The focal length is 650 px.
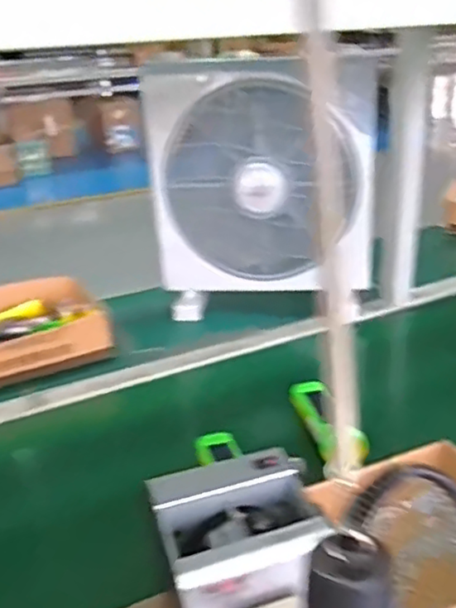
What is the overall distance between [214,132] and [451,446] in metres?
0.656

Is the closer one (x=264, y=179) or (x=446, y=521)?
(x=446, y=521)

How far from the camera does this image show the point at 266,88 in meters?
1.049

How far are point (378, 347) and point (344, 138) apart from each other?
363mm

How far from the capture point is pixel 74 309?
42.33 inches

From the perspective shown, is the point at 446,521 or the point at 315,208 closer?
the point at 446,521

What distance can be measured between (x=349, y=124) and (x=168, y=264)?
0.388 metres

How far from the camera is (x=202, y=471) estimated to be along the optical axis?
1.808 feet

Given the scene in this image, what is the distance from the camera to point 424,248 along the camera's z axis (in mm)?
1521

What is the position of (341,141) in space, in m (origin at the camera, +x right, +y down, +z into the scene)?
(0.185, -0.260, 1.058)

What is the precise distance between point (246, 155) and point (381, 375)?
443 mm

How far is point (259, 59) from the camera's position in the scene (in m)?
1.036

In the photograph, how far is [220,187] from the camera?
1119mm

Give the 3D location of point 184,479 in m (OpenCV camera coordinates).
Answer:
(-0.037, 0.149, 0.543)

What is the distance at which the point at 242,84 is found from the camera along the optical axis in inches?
41.50

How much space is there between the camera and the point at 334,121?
1047mm

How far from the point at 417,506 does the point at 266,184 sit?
0.590 m

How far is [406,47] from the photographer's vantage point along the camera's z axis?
3.325ft

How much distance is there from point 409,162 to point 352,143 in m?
0.112

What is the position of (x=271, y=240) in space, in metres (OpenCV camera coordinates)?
(0.079, -0.109, 1.138)
